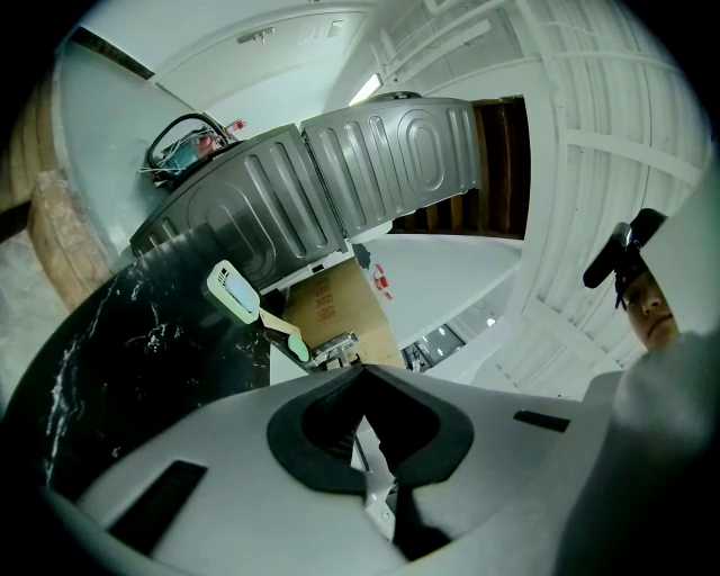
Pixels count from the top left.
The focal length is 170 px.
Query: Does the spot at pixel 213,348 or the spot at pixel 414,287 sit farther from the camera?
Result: Farther: the spot at pixel 414,287
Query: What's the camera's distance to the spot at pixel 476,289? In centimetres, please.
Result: Depth: 131.7 cm.
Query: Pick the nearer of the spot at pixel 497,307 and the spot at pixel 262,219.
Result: It looks like the spot at pixel 262,219 is nearer.
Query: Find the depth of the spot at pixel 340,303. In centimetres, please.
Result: 79.4 cm from the camera.
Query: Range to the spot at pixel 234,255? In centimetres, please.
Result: 58.1 cm from the camera.
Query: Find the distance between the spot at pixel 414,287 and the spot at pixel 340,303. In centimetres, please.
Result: Somewhere around 98.9 cm.
